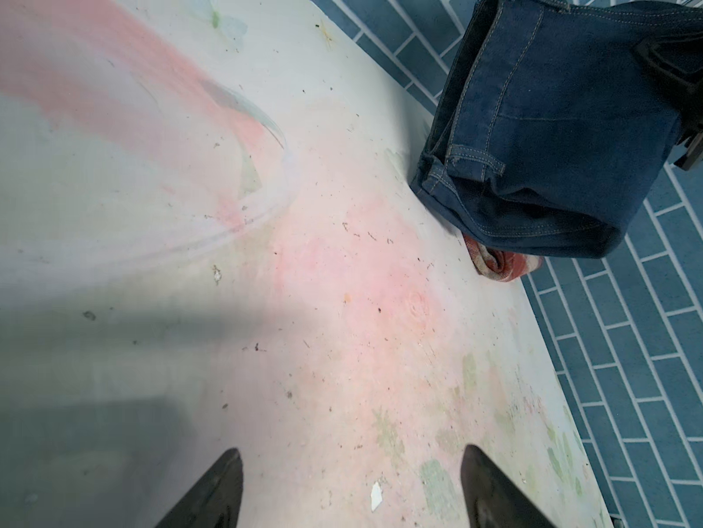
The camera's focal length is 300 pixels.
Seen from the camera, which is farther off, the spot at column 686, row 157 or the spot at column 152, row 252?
spot at column 686, row 157
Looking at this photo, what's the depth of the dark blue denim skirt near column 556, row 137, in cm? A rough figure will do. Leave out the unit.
31
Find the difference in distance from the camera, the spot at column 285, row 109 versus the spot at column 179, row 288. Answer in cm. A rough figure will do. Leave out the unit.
10
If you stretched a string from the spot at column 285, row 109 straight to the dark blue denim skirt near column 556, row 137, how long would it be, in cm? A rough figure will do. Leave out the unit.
27
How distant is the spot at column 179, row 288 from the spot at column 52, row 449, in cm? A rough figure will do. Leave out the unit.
6
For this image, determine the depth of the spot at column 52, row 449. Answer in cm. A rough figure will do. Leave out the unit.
8
